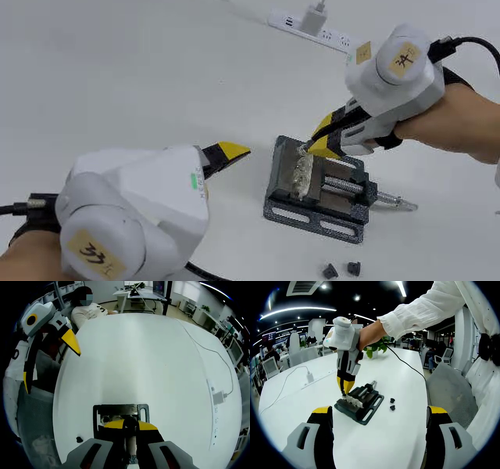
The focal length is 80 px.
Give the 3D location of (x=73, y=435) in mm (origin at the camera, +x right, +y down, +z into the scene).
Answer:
(-161, 158, 159)

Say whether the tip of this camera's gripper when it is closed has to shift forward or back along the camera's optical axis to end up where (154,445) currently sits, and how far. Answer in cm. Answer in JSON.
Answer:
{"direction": "back", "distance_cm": 7.7}

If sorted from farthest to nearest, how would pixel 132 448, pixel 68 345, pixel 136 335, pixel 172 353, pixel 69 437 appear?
pixel 136 335
pixel 172 353
pixel 69 437
pixel 132 448
pixel 68 345

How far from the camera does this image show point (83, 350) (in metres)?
0.268

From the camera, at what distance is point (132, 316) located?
36.0cm

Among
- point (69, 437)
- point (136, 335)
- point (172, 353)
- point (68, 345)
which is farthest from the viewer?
point (136, 335)

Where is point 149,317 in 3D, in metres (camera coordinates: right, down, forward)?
(0.115, -0.354, 0.355)

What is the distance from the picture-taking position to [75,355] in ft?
0.859

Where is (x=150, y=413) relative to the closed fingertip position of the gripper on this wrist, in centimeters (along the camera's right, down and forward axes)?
(4.9, 1.7, 6.0)

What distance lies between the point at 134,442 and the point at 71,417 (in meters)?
0.184

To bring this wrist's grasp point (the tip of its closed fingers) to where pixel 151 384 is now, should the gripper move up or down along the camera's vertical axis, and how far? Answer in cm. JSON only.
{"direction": "up", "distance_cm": 5.0}

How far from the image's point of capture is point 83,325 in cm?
35.5

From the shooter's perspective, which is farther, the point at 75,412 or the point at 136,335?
the point at 136,335

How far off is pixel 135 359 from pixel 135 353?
0.92 inches

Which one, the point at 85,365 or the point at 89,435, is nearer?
the point at 89,435

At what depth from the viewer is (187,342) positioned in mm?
279

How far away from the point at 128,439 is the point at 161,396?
0.133m

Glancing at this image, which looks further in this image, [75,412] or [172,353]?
[172,353]

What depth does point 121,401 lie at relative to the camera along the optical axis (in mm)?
198

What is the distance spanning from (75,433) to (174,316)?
125.98 inches

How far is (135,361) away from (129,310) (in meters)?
2.604

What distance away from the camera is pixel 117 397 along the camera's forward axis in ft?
0.663

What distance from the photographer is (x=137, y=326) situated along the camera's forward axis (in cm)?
31.2

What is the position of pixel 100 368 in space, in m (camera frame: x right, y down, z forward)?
(-0.083, -0.037, 0.235)

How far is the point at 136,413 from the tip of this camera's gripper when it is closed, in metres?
0.022

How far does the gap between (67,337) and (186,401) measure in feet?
0.989

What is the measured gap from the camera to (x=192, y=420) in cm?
16.8
